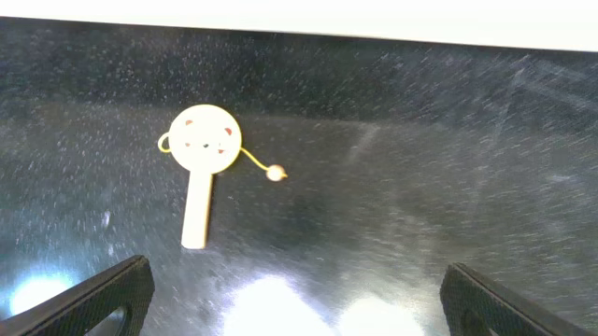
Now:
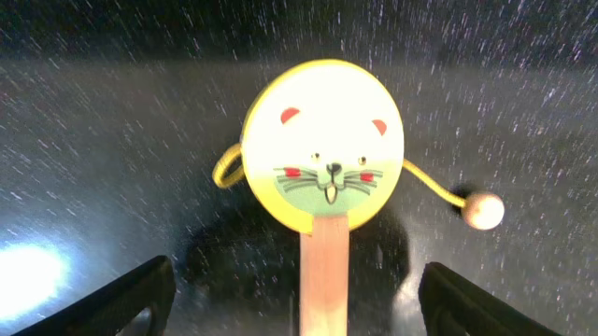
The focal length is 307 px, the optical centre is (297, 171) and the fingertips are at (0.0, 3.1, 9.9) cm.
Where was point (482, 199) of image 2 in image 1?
[272, 165]
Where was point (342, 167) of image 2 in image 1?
[209, 145]
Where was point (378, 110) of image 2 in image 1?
[227, 125]
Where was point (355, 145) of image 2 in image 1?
[216, 137]
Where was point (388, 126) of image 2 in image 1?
[232, 132]
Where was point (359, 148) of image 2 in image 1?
[218, 139]
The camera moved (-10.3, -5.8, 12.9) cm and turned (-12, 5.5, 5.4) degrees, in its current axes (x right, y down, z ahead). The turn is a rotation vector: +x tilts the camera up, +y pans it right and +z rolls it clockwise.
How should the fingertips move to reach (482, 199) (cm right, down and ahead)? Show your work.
In image 1: (272, 165)
Lens distortion: small
With the camera's turn undone = (272, 165) rotated by (12, -5.5, -5.4) degrees = (237, 103)
Parallax in x = 237 - 482 = -245 px
Pixels from centre = 237 - 297 = -60 px
Depth = (focal length * move right - pixels from centre * move ahead) / parallax = (307 * (-10.3) - (-60) * 12.9) / (-245) = (-3162.1 - (-774)) / (-245) = -2388.1 / (-245) = 9.7 cm
Right of the camera = (x - centre x) * depth / focal length = (482 - 297) * 9.7 / 307 = 5.8 cm
Down from the camera = (y - centre y) * depth / focal length = (199 - 171) * 9.7 / 307 = 0.9 cm
Offset = (right, down, depth) - fingertips = (5.8, 0.9, 9.7) - (0.0, 3.1, 9.9) = (5.8, -2.2, -0.2) cm
Between the fingers? no
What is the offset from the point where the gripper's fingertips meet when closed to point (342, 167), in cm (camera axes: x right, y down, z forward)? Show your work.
In image 1: (209, 145)
Lens distortion: small
With the camera's turn undone = (209, 145) rotated by (12, -5.5, -5.4) degrees = (166, 87)
Parallax in x = 166 - 342 = -176 px
Pixels from centre = 166 - 297 = -131 px
Depth = (focal length * move right - pixels from centre * move ahead) / parallax = (307 * (-10.3) - (-131) * 12.9) / (-176) = (-3162.1 - (-1689.9)) / (-176) = -1472.2 / (-176) = 8.4 cm
Right of the camera = (x - centre x) * depth / focal length = (342 - 297) * 8.4 / 307 = 1.2 cm
Down from the camera = (y - centre y) * depth / focal length = (167 - 171) * 8.4 / 307 = -0.1 cm
Offset = (right, down, depth) - fingertips = (1.2, -0.1, 8.4) - (0.0, 3.1, 9.9) = (1.2, -3.2, -1.5) cm
Between the fingers? no
